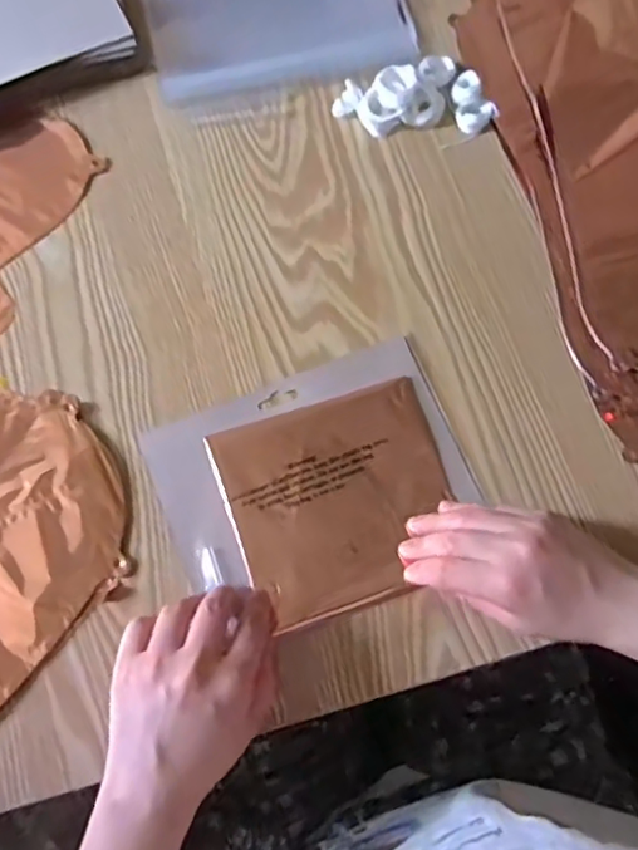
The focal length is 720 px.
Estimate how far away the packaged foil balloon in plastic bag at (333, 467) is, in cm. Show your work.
Opposite edges: (177, 551), (457, 442)
Real size ~ 19.5 cm
Size in the image = sqrt((457 - 177)**2 + (551 - 442)**2) = 300 px
Distance = focal length * real size / size in the image = 720 * 19.5 / 300 = 46.8 cm
